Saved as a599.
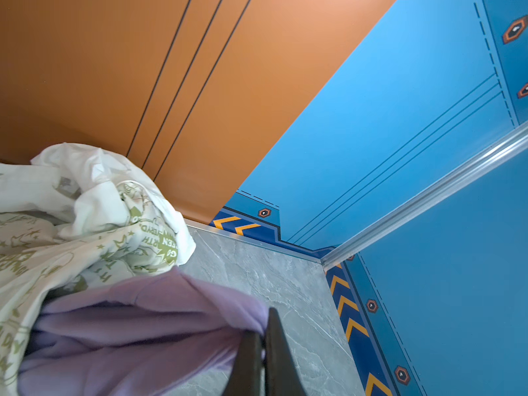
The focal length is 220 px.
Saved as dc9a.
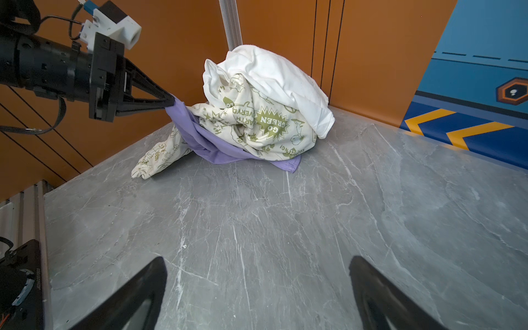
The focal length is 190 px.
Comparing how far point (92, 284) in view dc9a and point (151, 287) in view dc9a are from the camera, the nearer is point (151, 287) in view dc9a.
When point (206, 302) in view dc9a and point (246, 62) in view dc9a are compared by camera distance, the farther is point (246, 62) in view dc9a.
